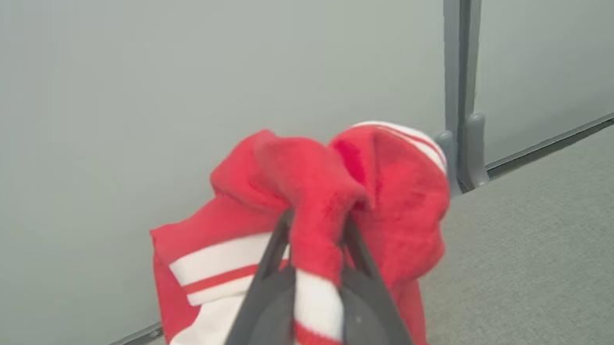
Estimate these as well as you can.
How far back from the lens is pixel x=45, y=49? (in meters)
0.436m, roughly.

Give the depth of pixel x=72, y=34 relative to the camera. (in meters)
I'd estimate 0.438m.

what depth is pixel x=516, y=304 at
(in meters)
It's about 0.346m away.

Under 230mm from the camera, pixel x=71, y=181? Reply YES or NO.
NO

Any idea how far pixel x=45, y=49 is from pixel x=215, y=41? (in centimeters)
Straight line: 18.5cm.

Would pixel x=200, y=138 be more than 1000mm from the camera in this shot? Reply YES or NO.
NO

